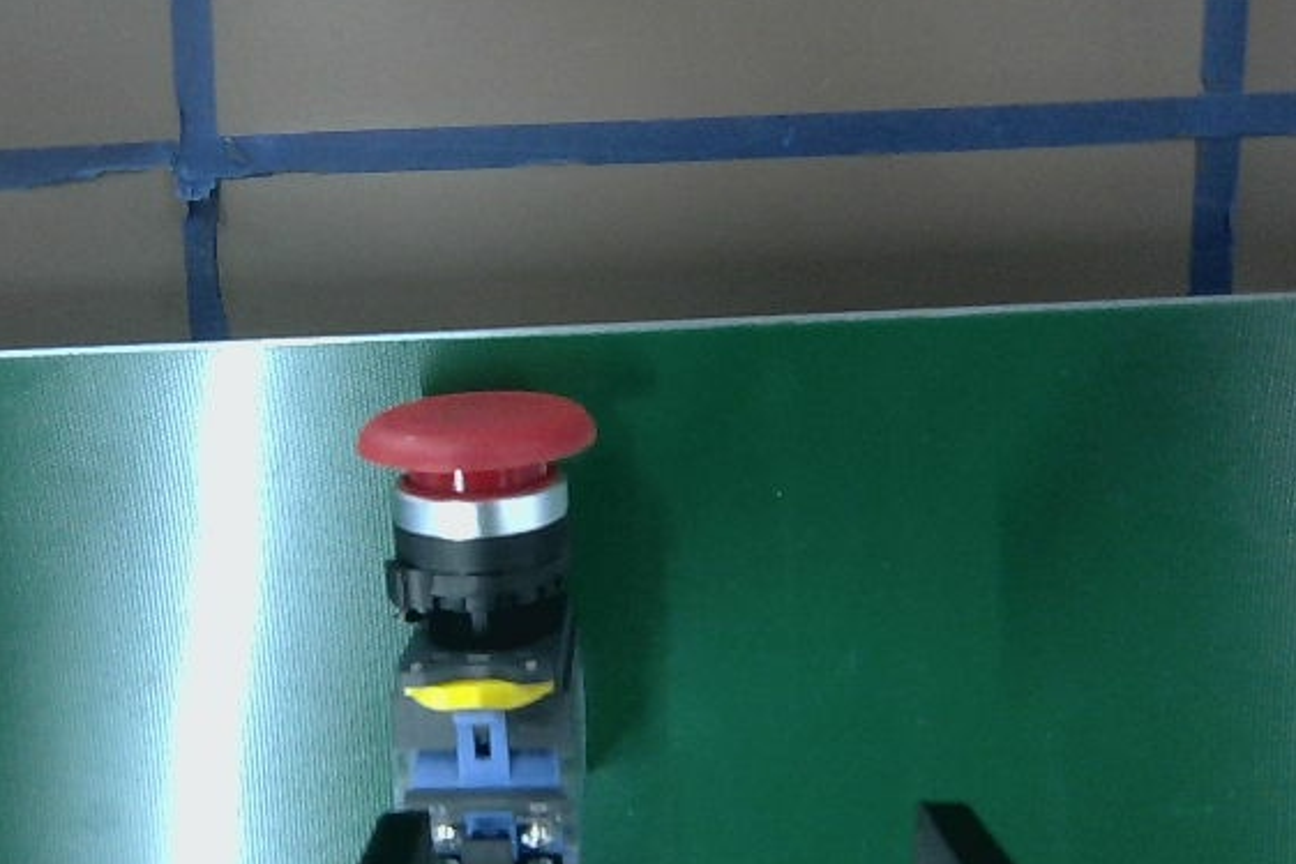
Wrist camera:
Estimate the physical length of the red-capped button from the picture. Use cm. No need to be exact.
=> 4 centimeters.
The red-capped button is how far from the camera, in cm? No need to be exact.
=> 17 centimeters.
